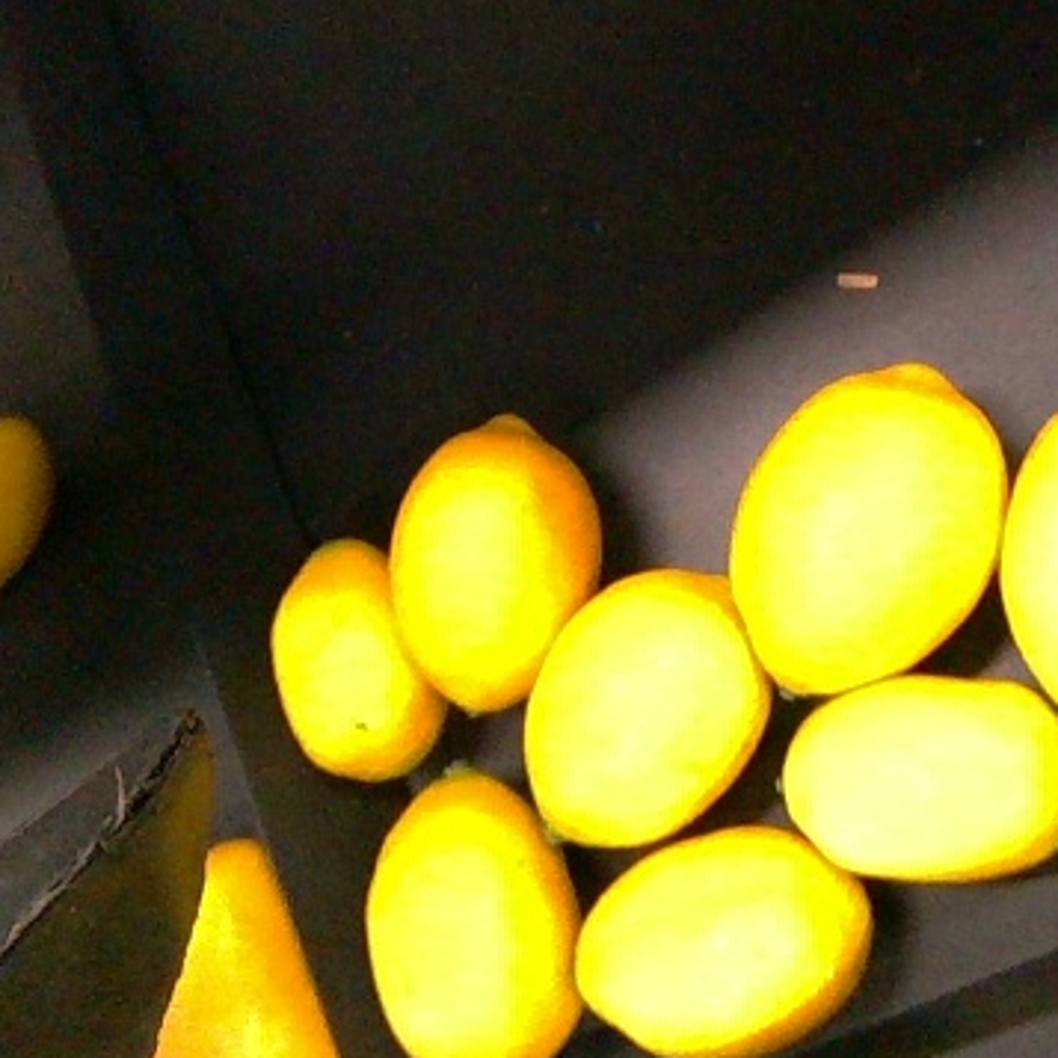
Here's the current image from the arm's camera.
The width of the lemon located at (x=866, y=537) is 7.9 cm.
